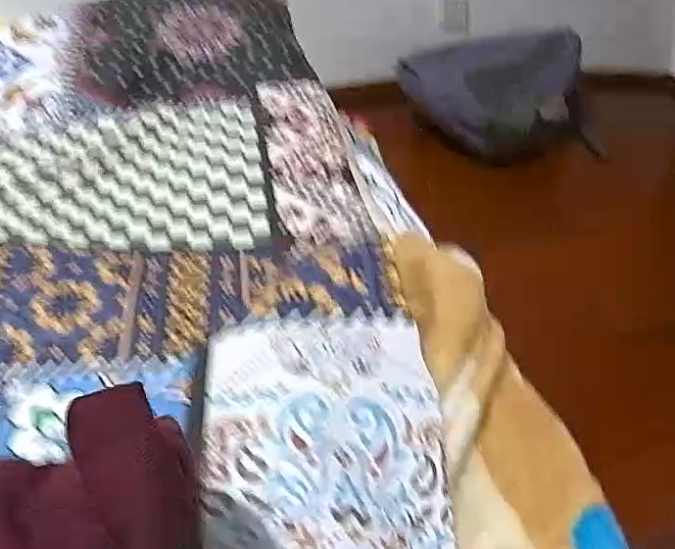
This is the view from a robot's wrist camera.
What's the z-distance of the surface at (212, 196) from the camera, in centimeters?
about 46.7cm
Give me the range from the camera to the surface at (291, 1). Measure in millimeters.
about 1400mm
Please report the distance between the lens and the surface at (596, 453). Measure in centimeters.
about 87.2cm
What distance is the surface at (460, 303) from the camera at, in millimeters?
about 309mm
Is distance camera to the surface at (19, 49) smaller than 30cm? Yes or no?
no
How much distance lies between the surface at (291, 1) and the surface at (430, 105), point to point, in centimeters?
about 41.6cm
